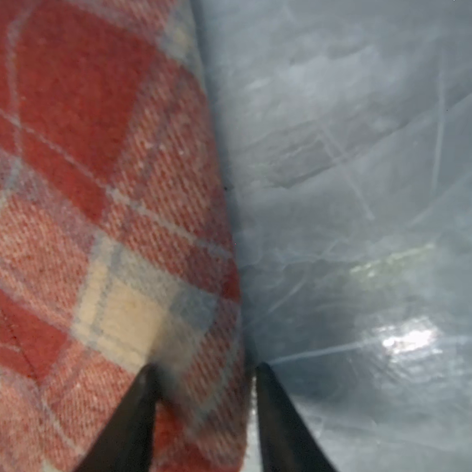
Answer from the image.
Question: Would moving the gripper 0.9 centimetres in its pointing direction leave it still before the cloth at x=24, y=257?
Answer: yep

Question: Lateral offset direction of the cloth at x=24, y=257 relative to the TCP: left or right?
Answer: Easy: left.

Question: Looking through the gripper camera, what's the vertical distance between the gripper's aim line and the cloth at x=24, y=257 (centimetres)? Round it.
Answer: That's 3 centimetres up, gripper frame.

